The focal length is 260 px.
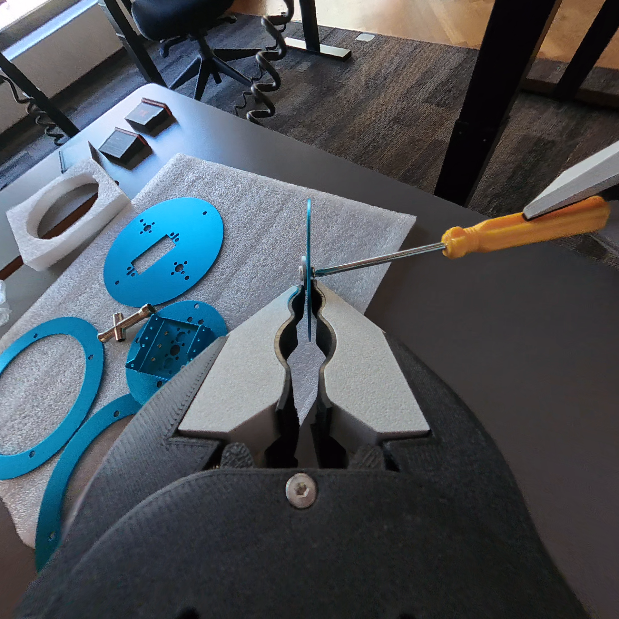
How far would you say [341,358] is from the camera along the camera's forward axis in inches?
3.36

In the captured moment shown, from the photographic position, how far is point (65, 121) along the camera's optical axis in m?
1.052

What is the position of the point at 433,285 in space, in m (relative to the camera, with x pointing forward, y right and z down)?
(0.177, 0.085, -0.017)

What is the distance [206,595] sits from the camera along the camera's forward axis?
0.039m

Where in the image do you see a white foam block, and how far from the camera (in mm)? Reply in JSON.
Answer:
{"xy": [63, 207], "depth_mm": 306}

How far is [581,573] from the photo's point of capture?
0.112 metres

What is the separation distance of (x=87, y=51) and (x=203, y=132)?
3.112 m

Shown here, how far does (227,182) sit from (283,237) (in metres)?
0.100

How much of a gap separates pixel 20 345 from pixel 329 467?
0.917 feet

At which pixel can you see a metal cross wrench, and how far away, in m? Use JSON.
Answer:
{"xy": [125, 323], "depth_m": 0.204}

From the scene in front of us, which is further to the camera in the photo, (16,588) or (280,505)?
(16,588)

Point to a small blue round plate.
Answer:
[308,241]

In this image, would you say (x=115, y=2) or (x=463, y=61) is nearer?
(x=115, y=2)

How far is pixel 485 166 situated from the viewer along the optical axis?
55.8 centimetres

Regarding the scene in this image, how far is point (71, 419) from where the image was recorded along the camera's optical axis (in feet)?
0.611

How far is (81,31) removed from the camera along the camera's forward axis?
2045mm

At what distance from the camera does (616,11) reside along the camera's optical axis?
884 millimetres

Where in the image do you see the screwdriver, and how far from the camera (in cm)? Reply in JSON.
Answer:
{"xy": [523, 229], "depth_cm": 12.6}

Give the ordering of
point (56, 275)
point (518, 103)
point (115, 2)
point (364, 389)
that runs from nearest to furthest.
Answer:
1. point (364, 389)
2. point (56, 275)
3. point (115, 2)
4. point (518, 103)

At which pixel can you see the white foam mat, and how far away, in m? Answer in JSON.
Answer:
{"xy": [268, 214], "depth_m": 0.233}

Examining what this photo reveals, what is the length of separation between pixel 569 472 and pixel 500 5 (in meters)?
0.573

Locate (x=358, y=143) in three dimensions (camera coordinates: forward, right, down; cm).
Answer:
(128.2, 24.3, -81.7)

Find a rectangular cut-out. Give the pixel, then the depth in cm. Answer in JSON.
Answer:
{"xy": [164, 249], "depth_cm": 24.0}
